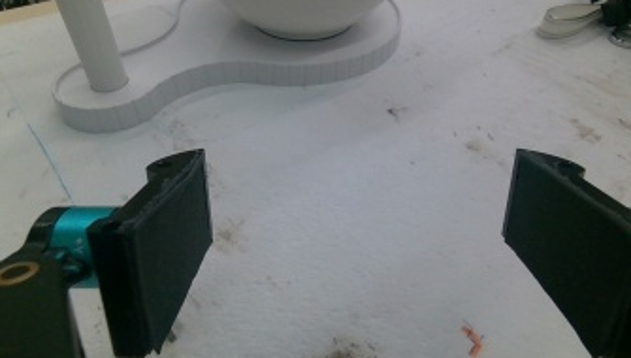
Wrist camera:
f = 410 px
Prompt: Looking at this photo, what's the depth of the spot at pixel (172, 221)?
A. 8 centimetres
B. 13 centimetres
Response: A

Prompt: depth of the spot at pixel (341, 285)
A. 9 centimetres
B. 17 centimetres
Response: B

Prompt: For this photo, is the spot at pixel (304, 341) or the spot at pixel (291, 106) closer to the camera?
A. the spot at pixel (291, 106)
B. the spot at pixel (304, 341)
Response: B

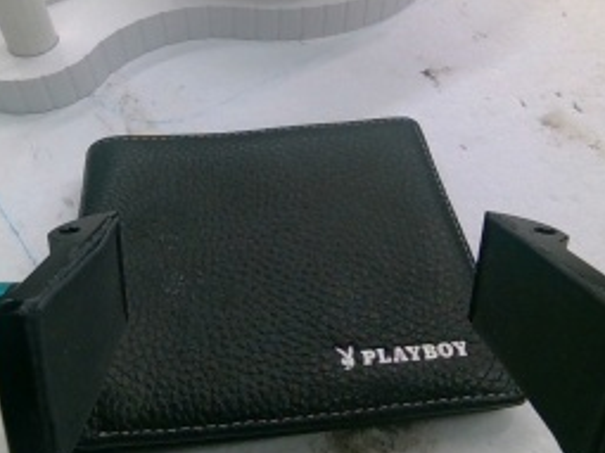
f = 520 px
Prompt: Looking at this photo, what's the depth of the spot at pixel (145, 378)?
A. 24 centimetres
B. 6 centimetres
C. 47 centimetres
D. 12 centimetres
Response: D

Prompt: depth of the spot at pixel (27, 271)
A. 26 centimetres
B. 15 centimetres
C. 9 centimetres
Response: B

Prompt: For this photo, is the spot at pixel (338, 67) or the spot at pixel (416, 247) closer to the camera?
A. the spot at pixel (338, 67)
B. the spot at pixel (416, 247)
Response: B

